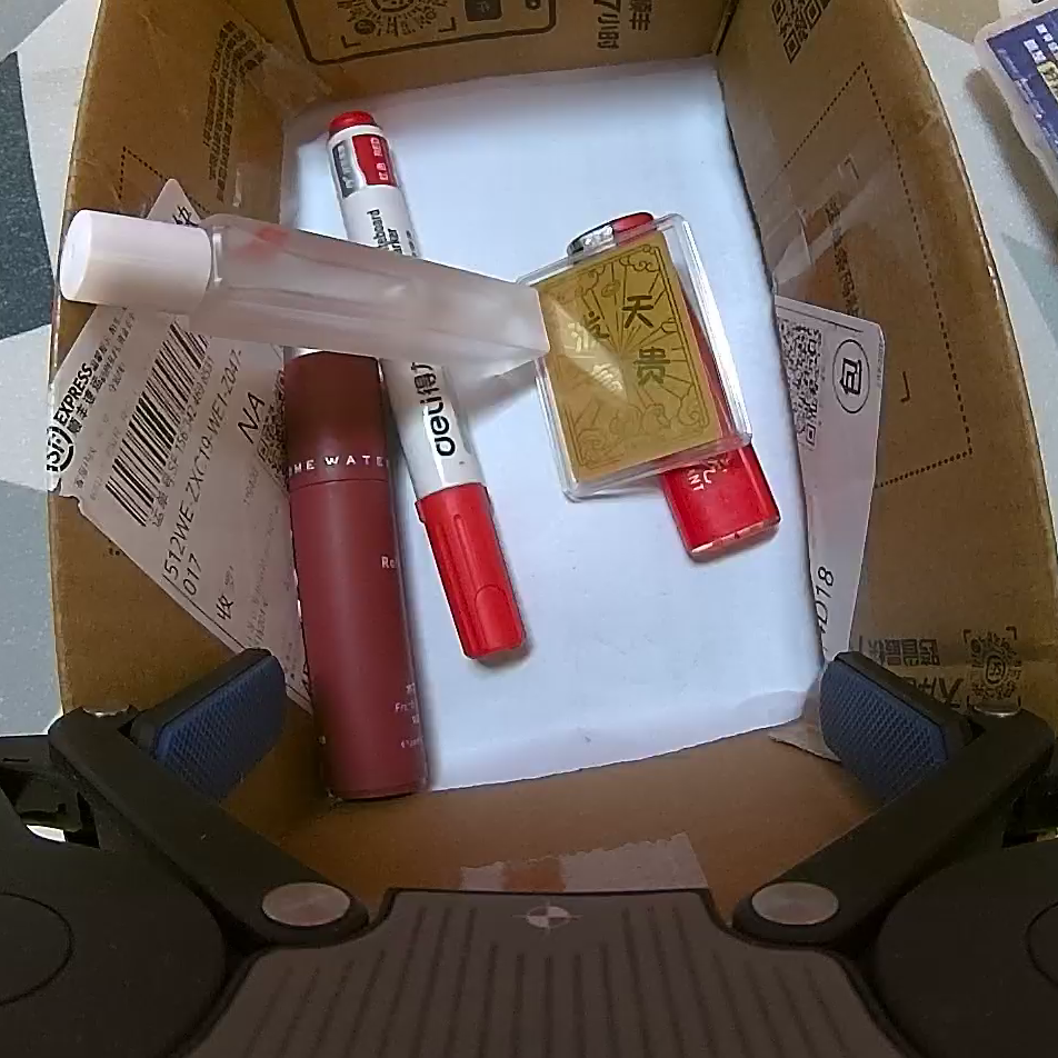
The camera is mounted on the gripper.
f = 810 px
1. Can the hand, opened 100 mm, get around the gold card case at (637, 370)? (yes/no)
Yes.
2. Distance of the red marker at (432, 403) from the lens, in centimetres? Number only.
19.6
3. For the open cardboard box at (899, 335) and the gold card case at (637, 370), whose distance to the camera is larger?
gold card case
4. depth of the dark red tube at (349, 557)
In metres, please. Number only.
0.186
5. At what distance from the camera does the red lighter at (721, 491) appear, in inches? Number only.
7.6
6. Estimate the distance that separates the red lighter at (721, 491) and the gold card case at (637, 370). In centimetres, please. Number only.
3.6
